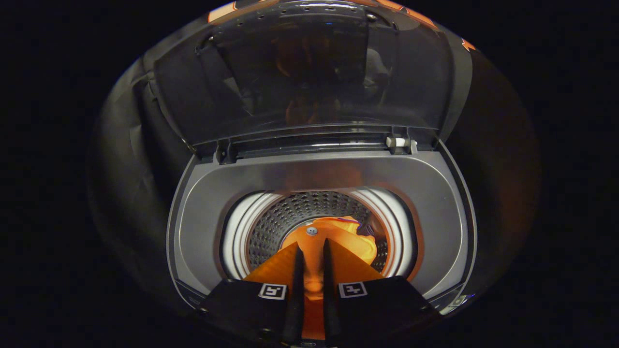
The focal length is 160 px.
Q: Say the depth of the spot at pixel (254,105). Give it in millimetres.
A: About 172 mm from the camera.
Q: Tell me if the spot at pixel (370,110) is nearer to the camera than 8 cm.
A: no
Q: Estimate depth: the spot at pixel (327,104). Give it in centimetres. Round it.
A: Approximately 17 cm.
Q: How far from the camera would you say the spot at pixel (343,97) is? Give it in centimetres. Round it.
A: Depth: 16 cm.
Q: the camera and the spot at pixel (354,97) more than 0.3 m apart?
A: no
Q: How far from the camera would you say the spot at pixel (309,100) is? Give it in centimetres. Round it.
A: That's 17 cm.
